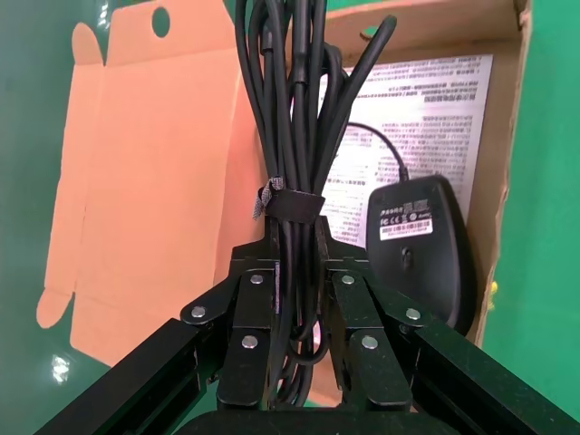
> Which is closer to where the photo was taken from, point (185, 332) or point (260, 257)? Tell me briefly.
Going with point (185, 332).
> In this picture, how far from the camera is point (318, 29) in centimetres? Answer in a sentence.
Its depth is about 14cm.
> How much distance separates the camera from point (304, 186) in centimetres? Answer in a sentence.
That's 14cm.
